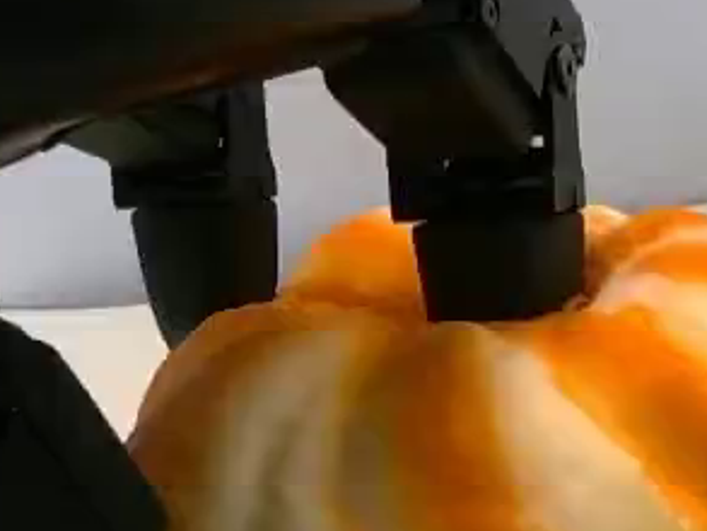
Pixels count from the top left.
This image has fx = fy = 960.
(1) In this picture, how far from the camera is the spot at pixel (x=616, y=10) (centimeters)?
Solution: 45.2 centimeters
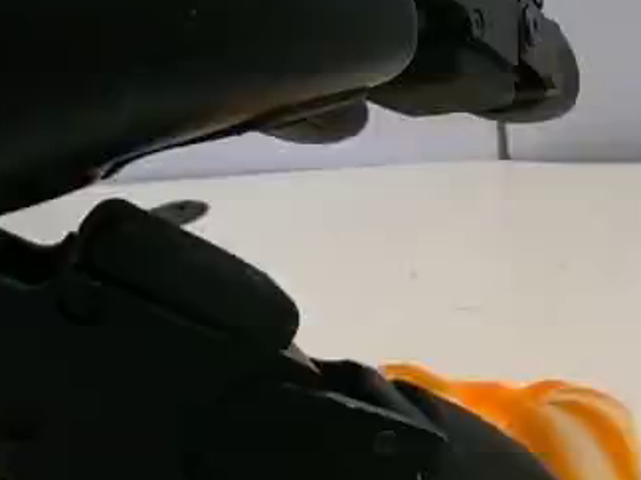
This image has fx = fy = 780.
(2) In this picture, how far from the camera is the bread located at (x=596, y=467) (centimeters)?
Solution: 21.2 centimeters
